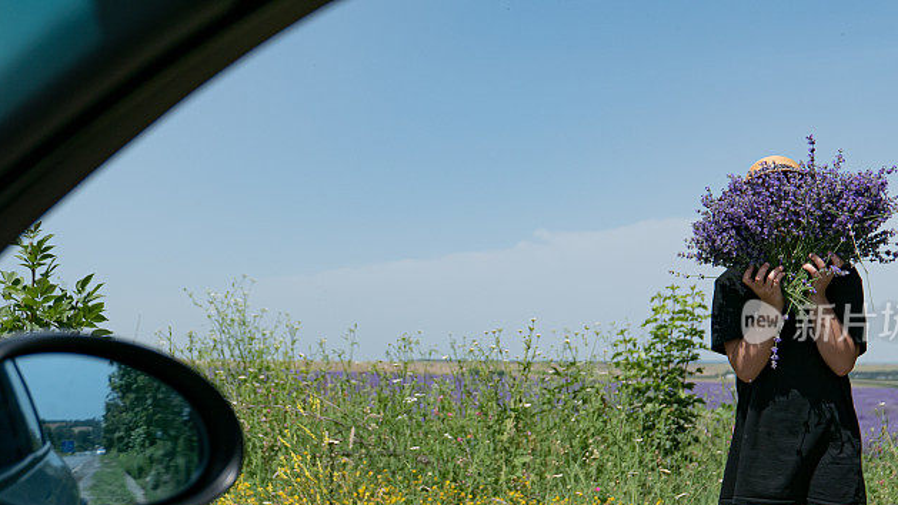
Range to the purple lavender bouquet at pixel (800, 221)? (in feet) Close to 10.2 feet.
Longest side of the black shorts at pixel (794, 468) — how long? (in feet) Roughly 1.2 feet.
how far between the black t-shirt at pixel (793, 411) and the black shorts at pixel (794, 468)
(in feet) It comes to 0.5 feet.
